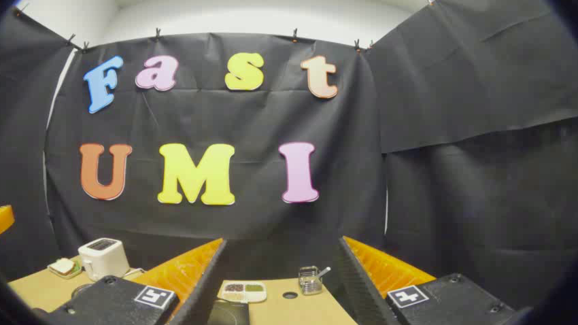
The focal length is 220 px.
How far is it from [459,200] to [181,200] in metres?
1.140

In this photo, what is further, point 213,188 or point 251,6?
point 251,6

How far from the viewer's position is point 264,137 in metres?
1.012

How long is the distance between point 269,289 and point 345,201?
0.566 meters

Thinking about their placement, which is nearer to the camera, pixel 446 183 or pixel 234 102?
pixel 446 183

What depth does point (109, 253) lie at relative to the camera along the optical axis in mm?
548

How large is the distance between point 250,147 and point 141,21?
1422 mm

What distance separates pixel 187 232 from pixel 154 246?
0.200m

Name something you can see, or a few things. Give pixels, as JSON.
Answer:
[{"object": "small clear container", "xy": [309, 280]}]

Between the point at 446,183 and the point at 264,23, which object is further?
the point at 264,23

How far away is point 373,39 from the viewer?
4.150 feet

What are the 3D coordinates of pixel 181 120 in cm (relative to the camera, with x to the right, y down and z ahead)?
(-52.2, -23.0, 95.5)

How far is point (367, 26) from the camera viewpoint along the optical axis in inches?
51.70

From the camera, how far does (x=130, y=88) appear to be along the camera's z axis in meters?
0.858

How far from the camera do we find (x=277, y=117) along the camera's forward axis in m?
1.037

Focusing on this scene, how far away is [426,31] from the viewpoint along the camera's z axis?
673mm

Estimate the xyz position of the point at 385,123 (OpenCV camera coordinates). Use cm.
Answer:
(49.9, -22.4, 102.4)

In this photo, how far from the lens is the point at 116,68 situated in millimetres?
837
